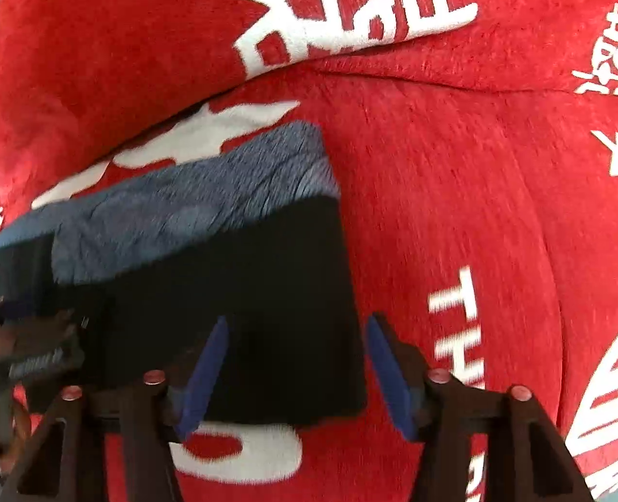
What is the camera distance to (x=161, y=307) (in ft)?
0.54

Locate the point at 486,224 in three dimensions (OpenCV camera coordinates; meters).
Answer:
(0.119, -0.017, 0.173)

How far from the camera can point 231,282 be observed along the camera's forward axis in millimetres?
160

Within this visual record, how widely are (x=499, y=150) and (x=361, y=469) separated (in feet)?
0.80

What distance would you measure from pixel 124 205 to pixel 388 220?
0.18 m

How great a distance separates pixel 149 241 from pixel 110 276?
4.6cm

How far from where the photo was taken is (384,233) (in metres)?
0.18

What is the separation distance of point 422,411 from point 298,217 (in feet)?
0.39

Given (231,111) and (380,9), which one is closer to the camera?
(380,9)

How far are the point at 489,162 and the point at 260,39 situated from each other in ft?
0.62

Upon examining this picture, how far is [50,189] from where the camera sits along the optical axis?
245 millimetres

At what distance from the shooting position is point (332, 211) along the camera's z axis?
161 mm

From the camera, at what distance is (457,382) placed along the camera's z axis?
0.241 ft

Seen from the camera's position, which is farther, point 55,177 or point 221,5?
point 55,177

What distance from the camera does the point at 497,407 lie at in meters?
0.06

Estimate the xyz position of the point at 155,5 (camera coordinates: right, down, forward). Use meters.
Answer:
(-0.103, -0.169, 0.130)

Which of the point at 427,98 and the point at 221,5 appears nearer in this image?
the point at 221,5

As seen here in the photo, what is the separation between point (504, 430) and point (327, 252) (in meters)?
0.12

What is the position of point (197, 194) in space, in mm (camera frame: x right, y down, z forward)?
(-70, -35, 175)

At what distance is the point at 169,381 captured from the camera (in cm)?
7.4

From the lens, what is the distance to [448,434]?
0.06 m
